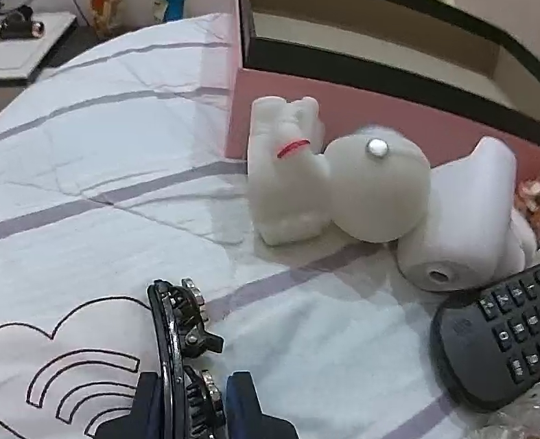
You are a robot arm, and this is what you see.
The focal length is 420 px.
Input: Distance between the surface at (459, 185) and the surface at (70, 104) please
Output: 18.5cm.
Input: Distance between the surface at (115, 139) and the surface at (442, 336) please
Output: 15.8cm.
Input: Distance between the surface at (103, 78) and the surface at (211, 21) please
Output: 13.5cm.
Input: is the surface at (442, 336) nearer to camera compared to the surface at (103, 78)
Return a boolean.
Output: True
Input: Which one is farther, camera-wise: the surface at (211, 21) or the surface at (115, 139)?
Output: The surface at (211, 21).
